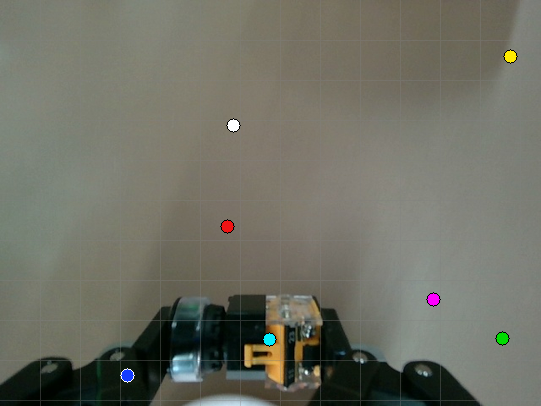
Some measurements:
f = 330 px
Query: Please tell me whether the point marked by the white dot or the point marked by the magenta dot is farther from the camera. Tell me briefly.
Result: The point marked by the white dot, I'd say.
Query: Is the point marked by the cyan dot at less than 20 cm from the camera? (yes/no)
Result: Yes
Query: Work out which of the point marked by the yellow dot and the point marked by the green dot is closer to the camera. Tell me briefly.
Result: The nearer one is the point marked by the green dot.
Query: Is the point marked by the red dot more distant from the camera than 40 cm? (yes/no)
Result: No
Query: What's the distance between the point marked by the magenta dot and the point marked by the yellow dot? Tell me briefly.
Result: It's about 22.5 cm.
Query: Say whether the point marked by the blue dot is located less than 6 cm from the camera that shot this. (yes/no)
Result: No
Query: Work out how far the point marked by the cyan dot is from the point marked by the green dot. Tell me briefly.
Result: Just about 19.8 cm.
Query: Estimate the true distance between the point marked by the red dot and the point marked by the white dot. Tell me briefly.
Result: My estimate is 10.3 cm.
